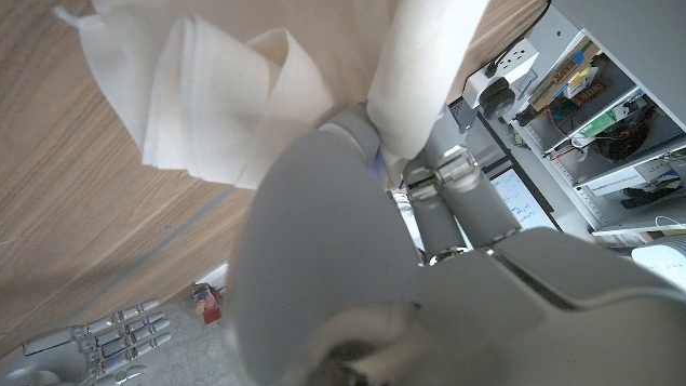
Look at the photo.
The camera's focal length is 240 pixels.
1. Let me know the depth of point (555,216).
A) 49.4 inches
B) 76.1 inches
B)
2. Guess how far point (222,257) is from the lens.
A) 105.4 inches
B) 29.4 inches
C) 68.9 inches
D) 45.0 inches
B)
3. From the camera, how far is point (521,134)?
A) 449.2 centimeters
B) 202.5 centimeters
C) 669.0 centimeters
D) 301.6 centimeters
B)
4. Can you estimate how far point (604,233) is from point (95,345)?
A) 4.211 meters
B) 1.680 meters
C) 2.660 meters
C)
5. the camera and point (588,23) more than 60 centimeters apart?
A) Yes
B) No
A)
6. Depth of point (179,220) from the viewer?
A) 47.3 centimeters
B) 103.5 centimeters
A)
